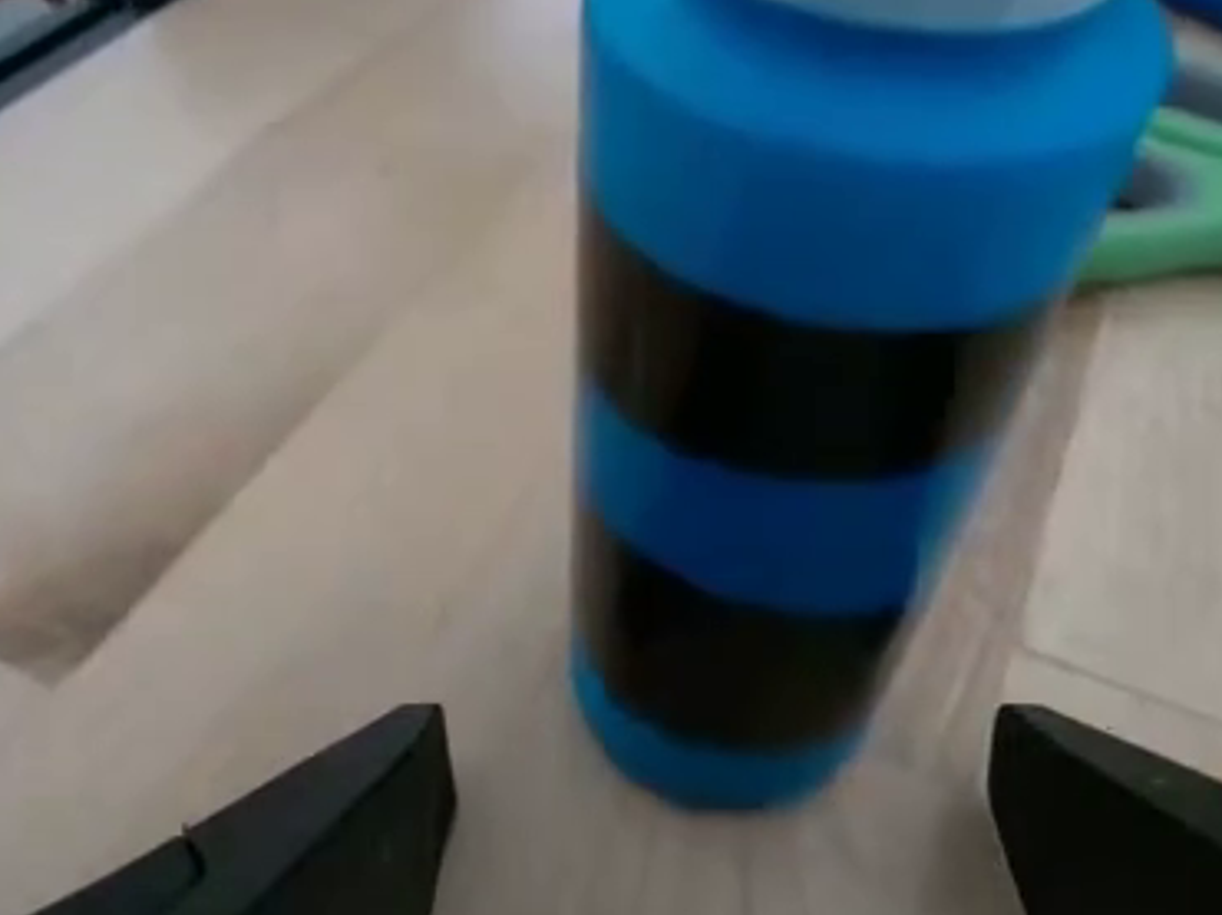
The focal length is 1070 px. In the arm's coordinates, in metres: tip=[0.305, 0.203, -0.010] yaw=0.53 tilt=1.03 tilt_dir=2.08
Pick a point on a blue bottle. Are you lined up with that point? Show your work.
Blue bottle: at (863, 123)
Where the gripper would land, going straight down: (714, 750)
Gap right in the image ≈ 0.000 m
Gap up in the image ≈ -0.002 m
Image right, in the arm's axes = (cos(yaw), sin(yaw)) = (cos(0.53), sin(0.53)) = (0.863, 0.506)
Image up, in the arm's axes = (-sin(yaw), cos(yaw)) = (-0.506, 0.863)
Move = gap right · image right + gap up · image up = 0.000 · (0.863, 0.506) + (-0.002) · (-0.506, 0.863) = (0.001, -0.002) m
Goal = tip + move = (0.305, 0.203) + (0.001, -0.002) = (0.306, 0.201) m
Length of the move = √(0.001² + (-0.002)²) = 0.002 m
Lined up (within 0.02 m)? 0.002 < 0.02, so yes
